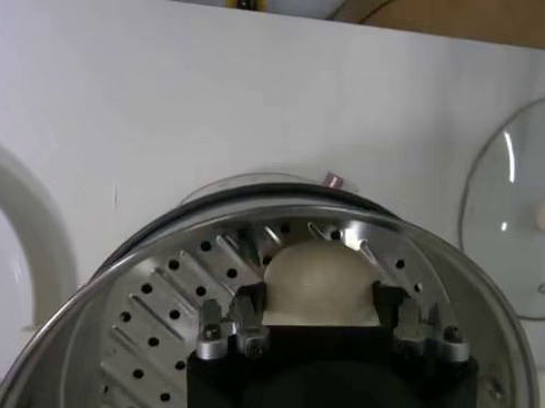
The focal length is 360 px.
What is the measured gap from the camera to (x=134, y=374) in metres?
0.25

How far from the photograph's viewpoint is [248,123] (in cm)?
36.9

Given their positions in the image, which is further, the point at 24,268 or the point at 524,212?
the point at 524,212

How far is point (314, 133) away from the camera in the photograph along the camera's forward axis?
377 mm

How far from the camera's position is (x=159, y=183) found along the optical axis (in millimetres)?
369

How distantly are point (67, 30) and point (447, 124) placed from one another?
0.39 m

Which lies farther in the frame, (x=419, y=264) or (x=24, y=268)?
(x=24, y=268)

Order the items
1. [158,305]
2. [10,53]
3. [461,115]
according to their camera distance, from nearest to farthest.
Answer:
[158,305], [10,53], [461,115]

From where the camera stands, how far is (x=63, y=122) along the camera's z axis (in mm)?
351

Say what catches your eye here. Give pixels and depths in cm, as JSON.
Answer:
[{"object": "perforated tray", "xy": [160, 305], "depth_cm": 24.0}]

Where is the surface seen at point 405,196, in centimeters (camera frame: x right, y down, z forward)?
(15.0, -0.8, 39.9)

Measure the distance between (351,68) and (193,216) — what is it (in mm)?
243

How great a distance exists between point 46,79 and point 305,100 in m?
0.24

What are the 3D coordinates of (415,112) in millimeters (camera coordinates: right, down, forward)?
(157, -100, 386)

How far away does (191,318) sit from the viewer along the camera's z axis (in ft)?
0.82

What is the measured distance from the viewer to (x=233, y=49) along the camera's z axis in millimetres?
357

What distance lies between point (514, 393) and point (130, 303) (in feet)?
0.82

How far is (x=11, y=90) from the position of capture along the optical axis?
13.49 inches
